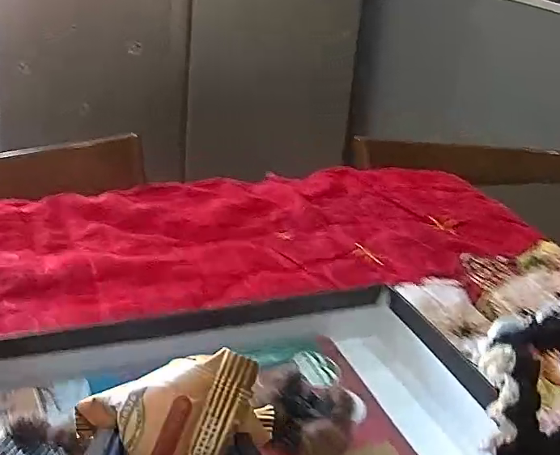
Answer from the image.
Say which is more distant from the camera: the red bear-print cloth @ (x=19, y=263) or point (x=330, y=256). point (x=330, y=256)
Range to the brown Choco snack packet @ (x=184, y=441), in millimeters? about 130 mm
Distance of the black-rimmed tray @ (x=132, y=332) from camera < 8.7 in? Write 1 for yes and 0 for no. 0
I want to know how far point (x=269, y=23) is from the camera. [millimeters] about 1418 mm
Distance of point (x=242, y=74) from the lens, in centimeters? about 144.2 cm
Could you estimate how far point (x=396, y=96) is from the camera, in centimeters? about 154.4 cm
